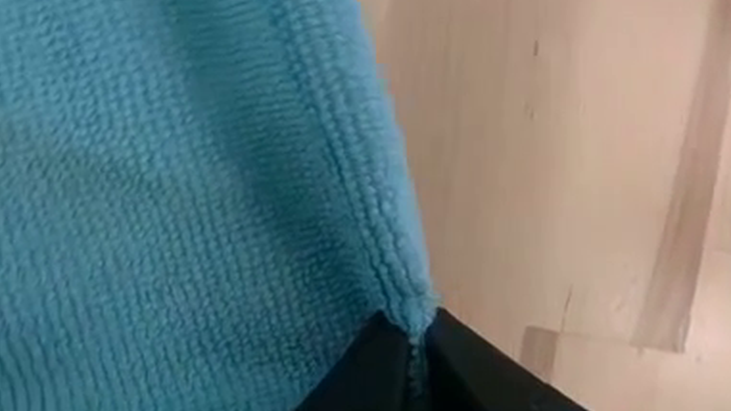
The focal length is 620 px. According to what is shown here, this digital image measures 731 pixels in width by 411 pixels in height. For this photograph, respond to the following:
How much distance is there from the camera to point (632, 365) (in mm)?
145

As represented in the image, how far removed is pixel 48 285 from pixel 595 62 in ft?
0.392

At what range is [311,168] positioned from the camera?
0.366 feet

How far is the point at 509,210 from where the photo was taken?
134 millimetres

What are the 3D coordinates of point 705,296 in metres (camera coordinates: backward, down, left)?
(-0.152, 0.022, -0.083)

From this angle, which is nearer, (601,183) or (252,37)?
(252,37)

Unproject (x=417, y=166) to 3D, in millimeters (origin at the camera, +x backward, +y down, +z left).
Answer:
(-126, -8, -10)

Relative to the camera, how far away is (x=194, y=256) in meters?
0.110

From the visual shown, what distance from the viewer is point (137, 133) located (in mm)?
108

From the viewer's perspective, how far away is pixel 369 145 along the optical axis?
4.34 inches

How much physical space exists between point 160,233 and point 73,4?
1.62 inches

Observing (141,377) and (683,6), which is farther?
(683,6)

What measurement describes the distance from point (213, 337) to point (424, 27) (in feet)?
0.238

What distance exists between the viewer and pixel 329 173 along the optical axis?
0.111 metres

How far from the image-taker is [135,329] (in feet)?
0.349

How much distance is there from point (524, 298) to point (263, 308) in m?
0.058

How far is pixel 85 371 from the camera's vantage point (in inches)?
4.09

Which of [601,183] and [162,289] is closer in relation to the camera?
[162,289]

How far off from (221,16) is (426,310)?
2.48 inches

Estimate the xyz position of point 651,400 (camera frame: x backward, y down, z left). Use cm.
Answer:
(-14.7, 4.7, -6.8)
